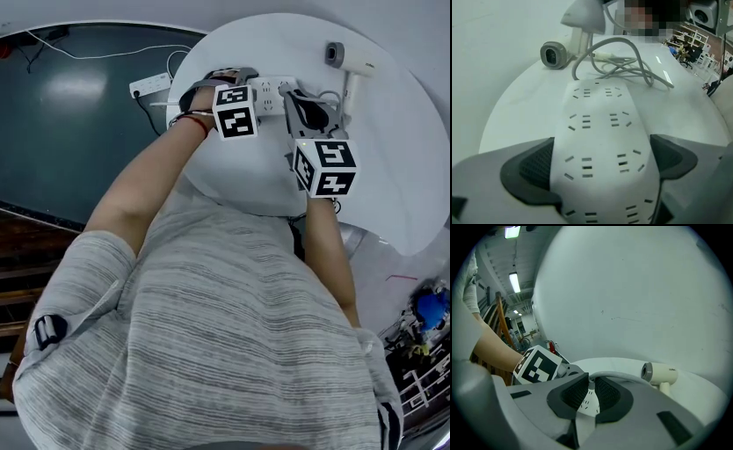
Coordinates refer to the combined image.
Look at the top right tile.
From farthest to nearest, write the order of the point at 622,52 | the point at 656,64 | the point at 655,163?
the point at 622,52, the point at 656,64, the point at 655,163

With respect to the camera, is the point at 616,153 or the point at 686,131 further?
the point at 686,131

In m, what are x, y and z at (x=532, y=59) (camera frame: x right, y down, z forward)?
(-0.203, -0.160, 0.244)

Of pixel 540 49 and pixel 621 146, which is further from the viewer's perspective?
pixel 540 49

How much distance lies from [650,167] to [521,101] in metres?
0.213

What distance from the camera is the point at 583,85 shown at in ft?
0.390

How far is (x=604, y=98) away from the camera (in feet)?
0.354

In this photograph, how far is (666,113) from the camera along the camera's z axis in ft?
0.413

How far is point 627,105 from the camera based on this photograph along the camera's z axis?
0.102 m

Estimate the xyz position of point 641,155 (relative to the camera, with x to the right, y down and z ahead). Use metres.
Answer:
(0.043, 0.042, 0.074)

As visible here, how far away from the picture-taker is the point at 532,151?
66 mm

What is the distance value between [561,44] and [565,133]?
0.649 feet

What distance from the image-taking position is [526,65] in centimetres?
23.5

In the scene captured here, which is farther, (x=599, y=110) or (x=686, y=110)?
(x=686, y=110)

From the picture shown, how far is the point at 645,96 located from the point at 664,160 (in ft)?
0.394

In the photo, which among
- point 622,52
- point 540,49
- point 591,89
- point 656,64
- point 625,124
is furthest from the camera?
point 622,52

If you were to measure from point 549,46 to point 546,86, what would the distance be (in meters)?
0.094

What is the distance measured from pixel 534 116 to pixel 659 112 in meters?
0.201

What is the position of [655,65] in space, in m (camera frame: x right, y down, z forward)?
(0.206, -0.148, 0.231)

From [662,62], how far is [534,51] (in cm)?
46.9

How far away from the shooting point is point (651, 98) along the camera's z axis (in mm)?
148

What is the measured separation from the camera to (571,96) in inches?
4.44

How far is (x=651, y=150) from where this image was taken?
7.5 centimetres
